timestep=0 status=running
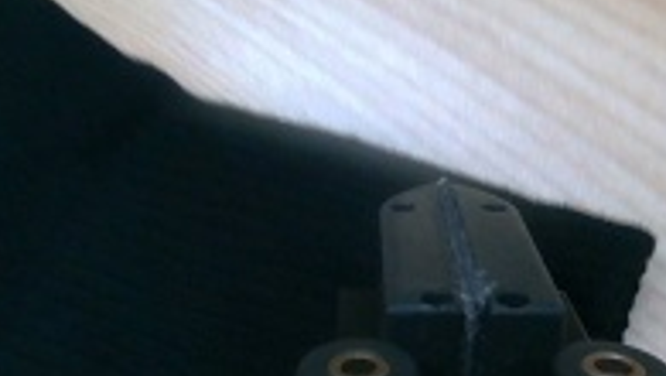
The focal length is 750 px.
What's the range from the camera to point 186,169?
I'd estimate 13.5 cm.
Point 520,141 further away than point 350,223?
Yes.
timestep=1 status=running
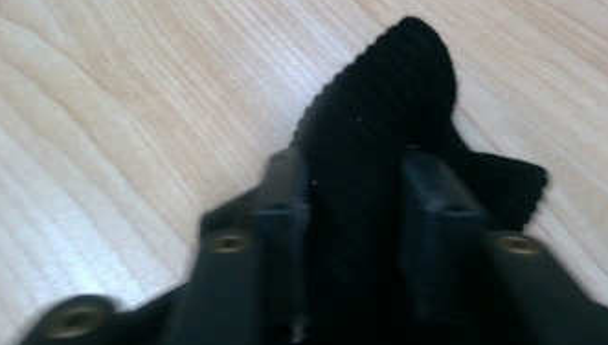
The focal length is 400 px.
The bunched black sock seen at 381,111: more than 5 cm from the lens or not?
Yes.
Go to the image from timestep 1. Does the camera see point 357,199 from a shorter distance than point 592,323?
No.
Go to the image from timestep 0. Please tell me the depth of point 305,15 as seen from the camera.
16.5 cm, roughly.
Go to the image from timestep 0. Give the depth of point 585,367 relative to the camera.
About 7.1 cm from the camera.
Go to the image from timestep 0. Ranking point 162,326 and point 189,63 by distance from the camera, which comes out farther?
Point 189,63 is farther.
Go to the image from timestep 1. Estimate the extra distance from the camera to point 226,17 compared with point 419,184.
My estimate is 6.1 cm.
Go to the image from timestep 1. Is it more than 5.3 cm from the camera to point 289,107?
Yes.
